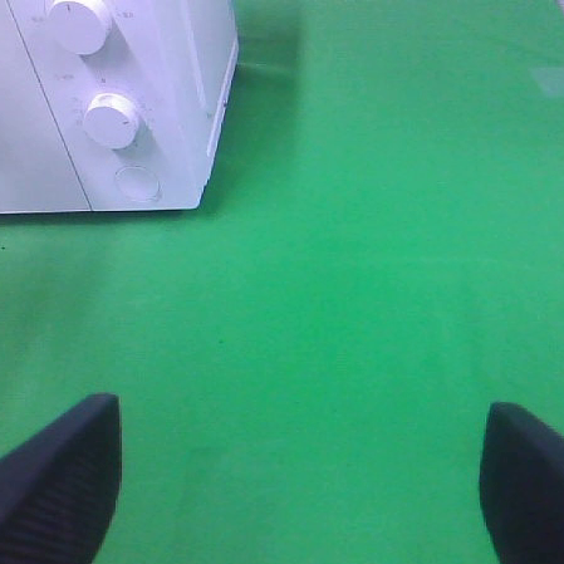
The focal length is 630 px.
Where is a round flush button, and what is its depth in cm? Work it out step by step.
Pixel: (137, 182)
Edge pixels: (116, 184), (160, 184)
Apparent span = 160 - 116 = 44 px
True span ≈ 3.5 cm
Depth = focal length × true span / apparent span = 630 × 3.5 / 44 = 50.1 cm
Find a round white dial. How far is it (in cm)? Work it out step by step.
Pixel: (82, 24)
Edge pixels: (50, 27), (111, 27)
Apparent span = 111 - 50 = 61 px
True span ≈ 3.7 cm
Depth = focal length × true span / apparent span = 630 × 3.7 / 61 = 38.2 cm
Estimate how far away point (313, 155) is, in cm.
60.2
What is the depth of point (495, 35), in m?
0.739
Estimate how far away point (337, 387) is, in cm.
42.3
